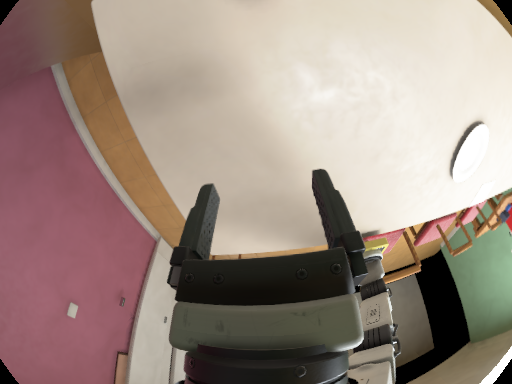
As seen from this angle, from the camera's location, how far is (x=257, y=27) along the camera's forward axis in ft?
0.667

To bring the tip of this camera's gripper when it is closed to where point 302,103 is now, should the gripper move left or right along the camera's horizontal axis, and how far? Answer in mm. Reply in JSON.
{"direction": "right", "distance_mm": 77}

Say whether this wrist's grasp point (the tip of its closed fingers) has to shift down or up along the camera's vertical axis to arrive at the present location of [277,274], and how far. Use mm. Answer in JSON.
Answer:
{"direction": "down", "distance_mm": 35}

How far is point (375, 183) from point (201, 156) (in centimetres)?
43.3

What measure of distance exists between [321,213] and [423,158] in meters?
0.490

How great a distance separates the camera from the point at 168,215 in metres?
2.000

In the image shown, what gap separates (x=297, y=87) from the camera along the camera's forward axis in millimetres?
272

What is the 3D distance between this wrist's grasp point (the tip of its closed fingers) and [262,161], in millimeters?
255

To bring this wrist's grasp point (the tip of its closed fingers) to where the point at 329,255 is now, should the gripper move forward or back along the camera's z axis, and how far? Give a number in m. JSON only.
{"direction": "back", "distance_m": 0.067}

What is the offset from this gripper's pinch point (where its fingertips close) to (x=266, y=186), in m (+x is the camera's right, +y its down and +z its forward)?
(0.019, -0.008, 0.294)

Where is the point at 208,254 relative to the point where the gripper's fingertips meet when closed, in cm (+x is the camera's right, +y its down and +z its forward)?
(-3.4, 4.2, -2.7)

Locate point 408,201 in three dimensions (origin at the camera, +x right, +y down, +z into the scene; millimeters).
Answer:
(501, 31, 459)

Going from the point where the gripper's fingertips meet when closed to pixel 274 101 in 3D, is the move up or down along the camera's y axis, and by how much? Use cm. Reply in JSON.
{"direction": "up", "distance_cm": 15.2}

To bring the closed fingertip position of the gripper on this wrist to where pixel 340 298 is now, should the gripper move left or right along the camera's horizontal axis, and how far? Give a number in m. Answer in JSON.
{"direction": "right", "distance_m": 0.023}

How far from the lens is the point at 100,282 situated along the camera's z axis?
3.849 ft

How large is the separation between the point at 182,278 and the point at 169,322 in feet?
9.103

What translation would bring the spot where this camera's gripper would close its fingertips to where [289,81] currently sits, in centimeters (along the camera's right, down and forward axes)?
(5.1, -18.0, 13.6)

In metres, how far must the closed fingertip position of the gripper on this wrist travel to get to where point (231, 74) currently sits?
0.233

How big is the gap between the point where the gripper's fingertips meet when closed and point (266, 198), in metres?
0.322

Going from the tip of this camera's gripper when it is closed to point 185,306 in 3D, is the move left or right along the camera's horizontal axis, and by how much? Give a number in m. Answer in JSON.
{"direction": "left", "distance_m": 0.032}
